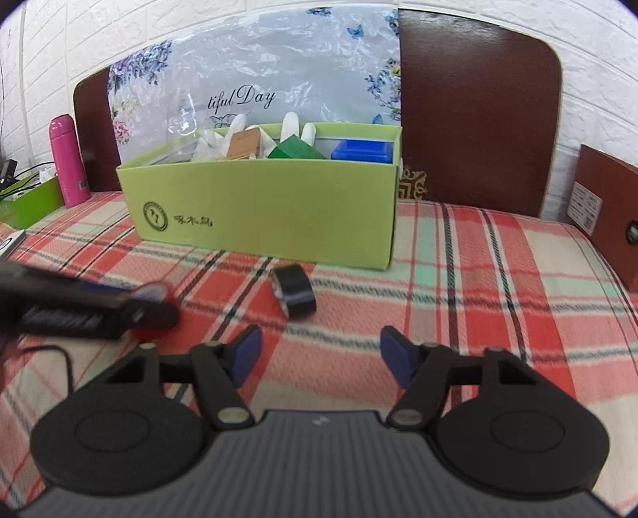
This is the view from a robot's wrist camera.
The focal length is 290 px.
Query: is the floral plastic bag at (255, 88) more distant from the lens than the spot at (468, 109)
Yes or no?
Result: Yes.
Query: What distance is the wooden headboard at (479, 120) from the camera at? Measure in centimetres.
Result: 28.6cm.
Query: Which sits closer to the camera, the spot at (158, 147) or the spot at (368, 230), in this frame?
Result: The spot at (368, 230).
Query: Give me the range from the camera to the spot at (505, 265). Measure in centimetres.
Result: 23.0cm.
